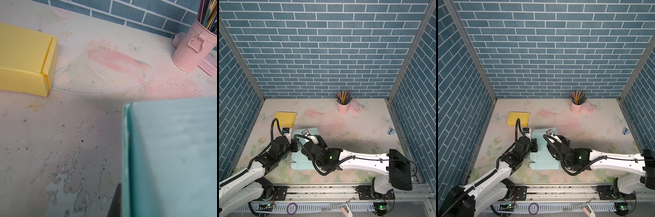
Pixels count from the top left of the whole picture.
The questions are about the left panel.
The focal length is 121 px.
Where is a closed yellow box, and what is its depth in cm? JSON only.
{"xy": [4, 56], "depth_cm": 18.6}
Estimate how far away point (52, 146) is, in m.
0.190
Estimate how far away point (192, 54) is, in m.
0.374
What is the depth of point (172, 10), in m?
0.456
